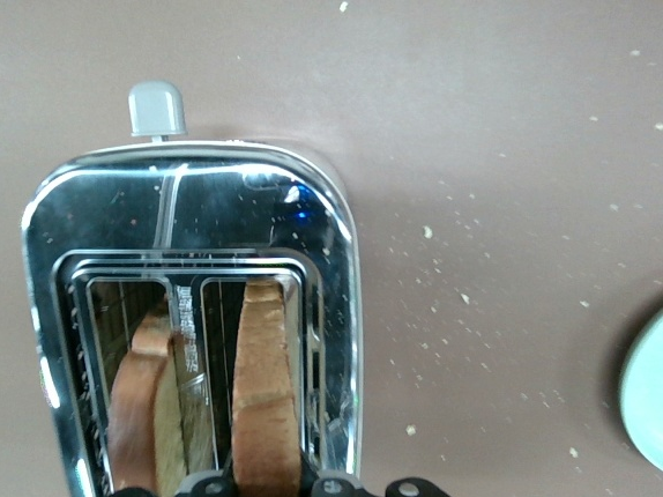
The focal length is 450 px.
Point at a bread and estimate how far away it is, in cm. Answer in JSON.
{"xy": [266, 455], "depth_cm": 11.1}
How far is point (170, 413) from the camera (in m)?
0.192
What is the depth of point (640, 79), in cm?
32.0
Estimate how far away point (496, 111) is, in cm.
33.2
